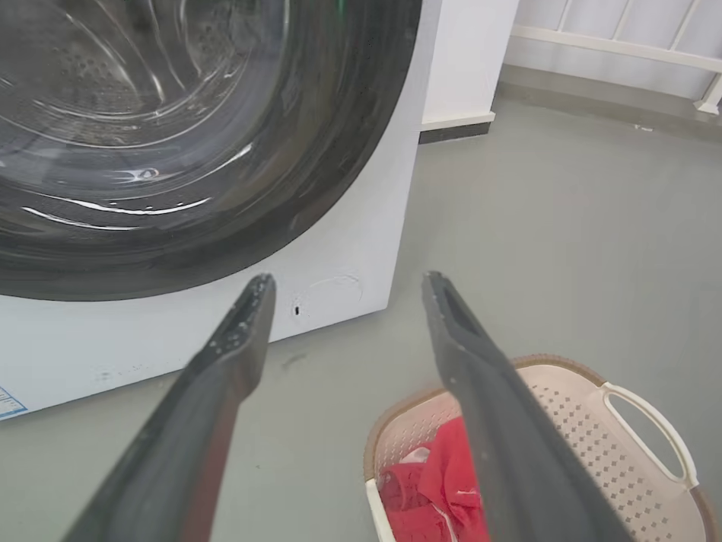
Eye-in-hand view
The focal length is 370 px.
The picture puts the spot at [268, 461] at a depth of 19.8 inches.
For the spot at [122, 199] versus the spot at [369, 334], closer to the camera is the spot at [122, 199].
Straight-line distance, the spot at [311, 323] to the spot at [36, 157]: 16.0 inches.
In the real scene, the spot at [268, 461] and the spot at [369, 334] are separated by 10.0 inches, point to point.
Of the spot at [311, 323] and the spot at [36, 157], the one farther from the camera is the spot at [311, 323].
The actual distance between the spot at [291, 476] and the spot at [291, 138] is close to 16.5 inches.
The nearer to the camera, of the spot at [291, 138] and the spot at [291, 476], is the spot at [291, 138].
